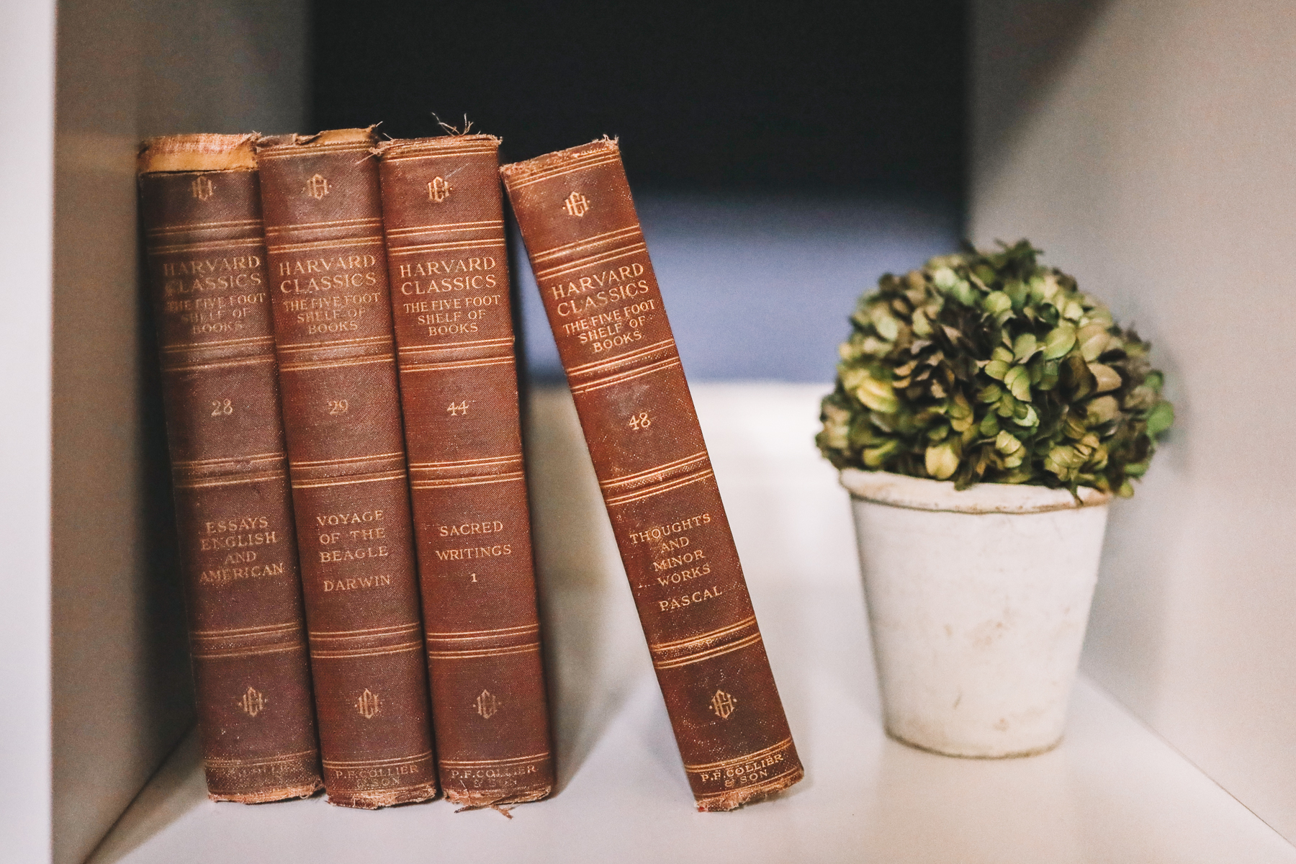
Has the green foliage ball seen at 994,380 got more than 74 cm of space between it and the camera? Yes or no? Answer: no
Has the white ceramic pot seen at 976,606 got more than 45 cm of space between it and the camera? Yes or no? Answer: no
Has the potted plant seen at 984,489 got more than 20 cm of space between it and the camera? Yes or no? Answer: yes
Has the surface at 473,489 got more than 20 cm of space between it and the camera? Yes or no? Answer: yes
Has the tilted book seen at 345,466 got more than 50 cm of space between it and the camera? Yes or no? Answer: no
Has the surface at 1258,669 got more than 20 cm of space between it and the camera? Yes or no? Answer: yes
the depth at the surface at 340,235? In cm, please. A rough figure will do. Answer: 31
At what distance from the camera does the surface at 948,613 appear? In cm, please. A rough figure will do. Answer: 35
